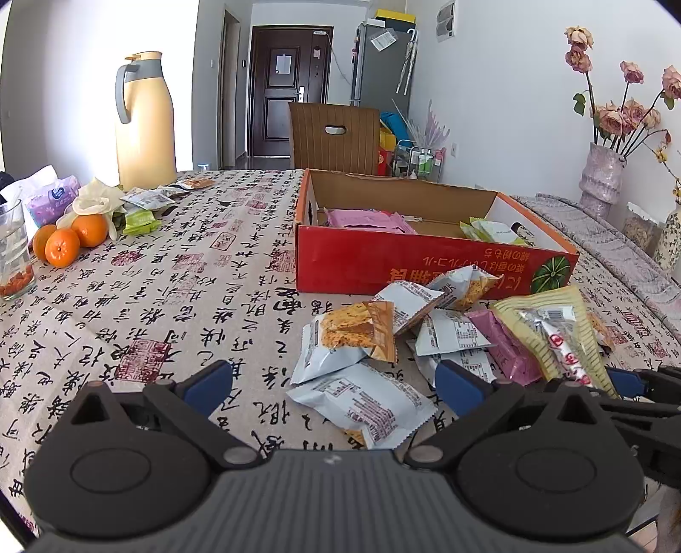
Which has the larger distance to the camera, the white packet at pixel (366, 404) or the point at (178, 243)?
The point at (178, 243)

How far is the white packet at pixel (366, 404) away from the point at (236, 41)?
Around 435.4 cm

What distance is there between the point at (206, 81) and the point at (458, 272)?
Around 316.7 cm

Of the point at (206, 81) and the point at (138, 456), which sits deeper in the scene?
The point at (206, 81)

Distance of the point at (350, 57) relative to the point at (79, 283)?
Around 476.1 cm

